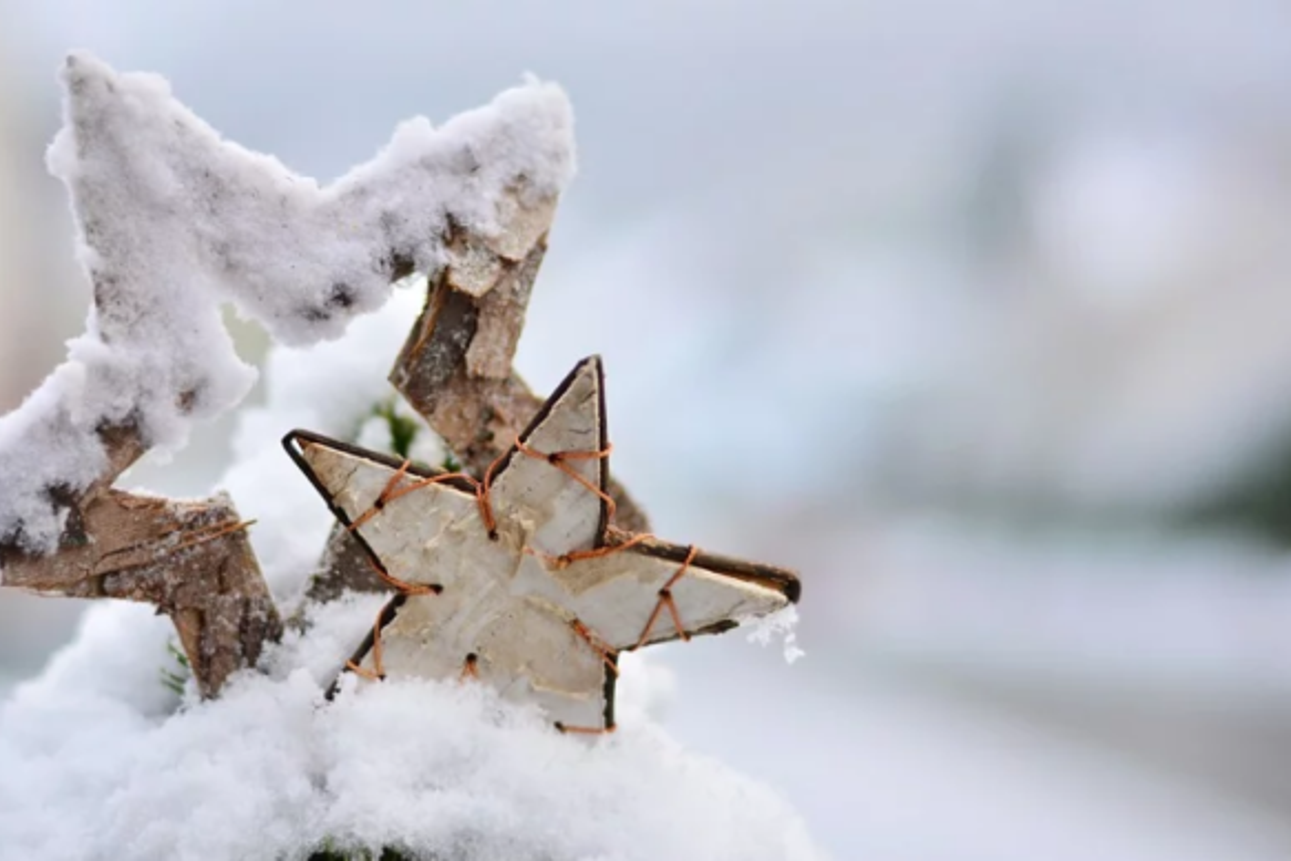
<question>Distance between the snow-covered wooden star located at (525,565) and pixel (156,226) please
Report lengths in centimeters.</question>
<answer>9.3</answer>
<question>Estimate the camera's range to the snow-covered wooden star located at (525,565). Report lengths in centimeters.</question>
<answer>26.2</answer>
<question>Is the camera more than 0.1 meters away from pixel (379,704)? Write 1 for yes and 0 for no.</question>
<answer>1</answer>
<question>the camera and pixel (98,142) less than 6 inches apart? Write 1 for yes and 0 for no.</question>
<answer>0</answer>
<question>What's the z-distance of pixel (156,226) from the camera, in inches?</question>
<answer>9.7</answer>
